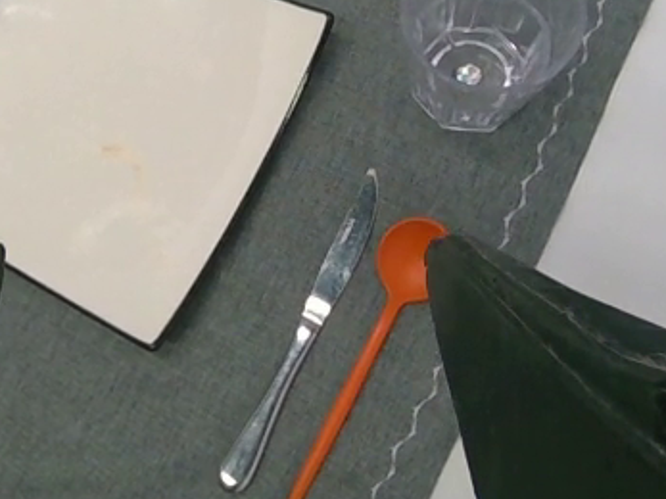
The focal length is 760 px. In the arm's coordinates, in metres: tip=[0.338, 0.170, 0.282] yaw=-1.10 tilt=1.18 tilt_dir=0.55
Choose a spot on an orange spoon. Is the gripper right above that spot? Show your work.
Orange spoon: at (359, 365)
Spot straight below the gripper: (313, 328)
Error right in the picture ≈ 0.024 m
Error up in the picture ≈ -0.020 m
Picture right, in the arm's axes = (cos(yaw), sin(yaw)) = (cos(-1.10), sin(-1.10)) = (0.454, -0.891)
Picture up, in the arm's axes = (-sin(yaw), cos(yaw)) = (0.891, 0.454)
Move = error right · picture right + error up · picture up = 0.024 · (0.454, -0.891) + (-0.020) · (0.891, 0.454) = (-0.007, -0.030) m
Target = tip + move = (0.338, 0.170) + (-0.007, -0.030) = (0.331, 0.140) m
Distance to move = √((-0.007)² + (-0.030)²) = 0.031 m
Lined up (within 0.02 m)? 0.031 ≥ 0.02, so no
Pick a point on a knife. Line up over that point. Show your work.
Knife: at (302, 334)
Spot straight below the gripper: (313, 328)
Error right in the picture ≈ -0.005 m
Error up in the picture ≈ -0.004 m
Picture right, in the arm's axes = (cos(yaw), sin(yaw)) = (cos(-1.10), sin(-1.10)) = (0.454, -0.891)
Picture up, in the arm's axes = (-sin(yaw), cos(yaw)) = (0.891, 0.454)
Move = error right · picture right + error up · picture up = -0.005 · (0.454, -0.891) + (-0.004) · (0.891, 0.454) = (-0.006, 0.003) m
Target = tip + move = (0.338, 0.170) + (-0.006, 0.003) = (0.332, 0.173) m
Distance to move = √((-0.006)² + 0.003²) = 0.007 m
Already lined up (within 0.02 m)? 0.007 < 0.02, so yes
